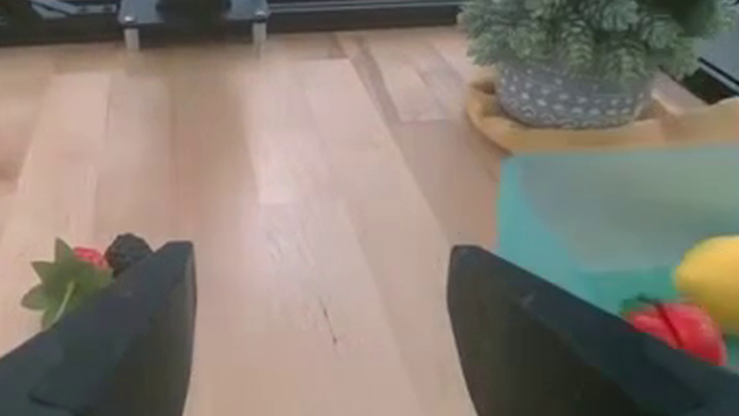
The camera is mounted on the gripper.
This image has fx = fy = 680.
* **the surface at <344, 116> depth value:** 47.5 cm
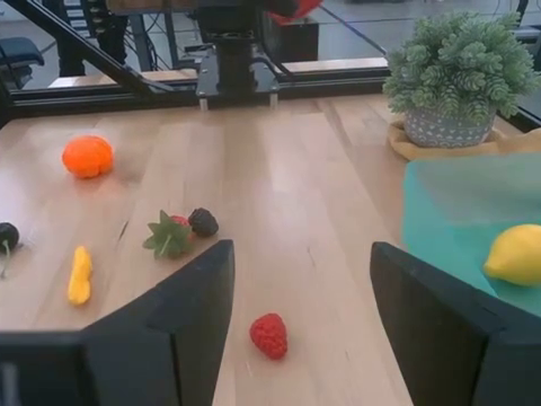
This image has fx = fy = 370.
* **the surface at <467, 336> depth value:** 6.3 cm
